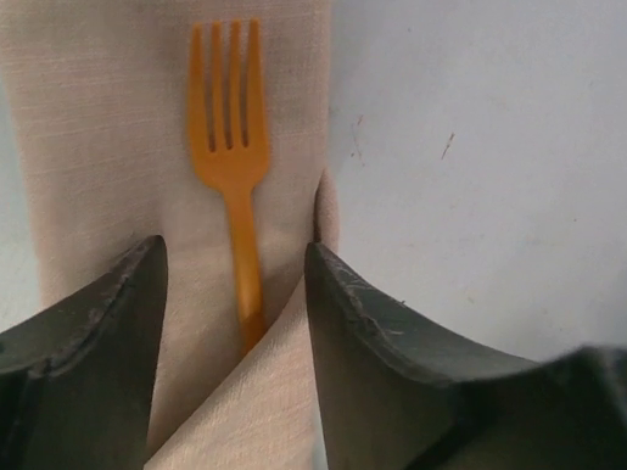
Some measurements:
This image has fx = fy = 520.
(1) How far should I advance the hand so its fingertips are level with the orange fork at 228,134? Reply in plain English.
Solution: In the pointing direction, the distance still to close between the jaws and the orange fork at 228,134 is 3 centimeters.
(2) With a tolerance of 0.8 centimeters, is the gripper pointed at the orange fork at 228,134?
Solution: no
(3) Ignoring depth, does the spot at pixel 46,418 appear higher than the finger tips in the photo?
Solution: No.
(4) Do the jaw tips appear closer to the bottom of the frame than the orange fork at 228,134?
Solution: Yes.
